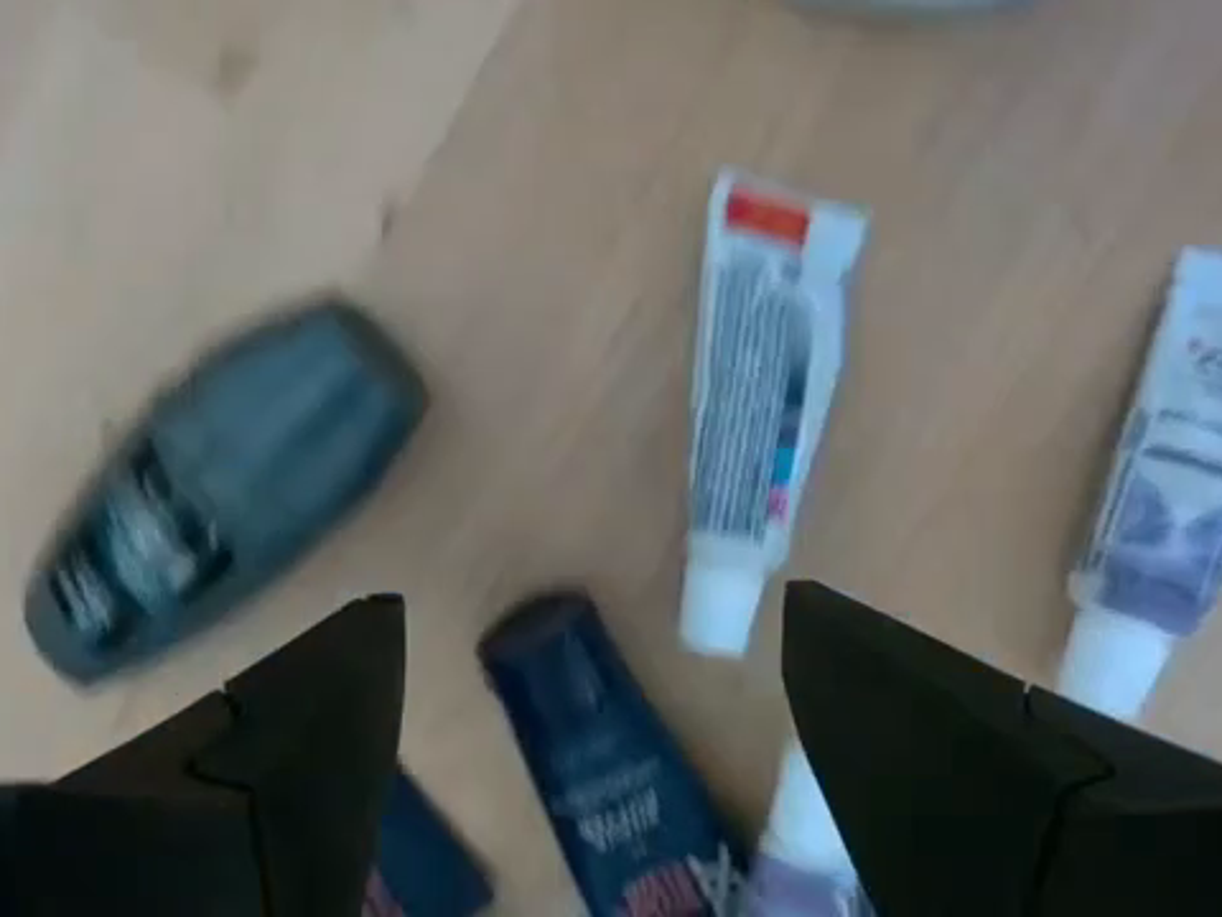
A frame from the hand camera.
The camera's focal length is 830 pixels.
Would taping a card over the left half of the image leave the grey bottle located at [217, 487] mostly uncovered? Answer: no
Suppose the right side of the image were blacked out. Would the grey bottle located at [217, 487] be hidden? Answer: no
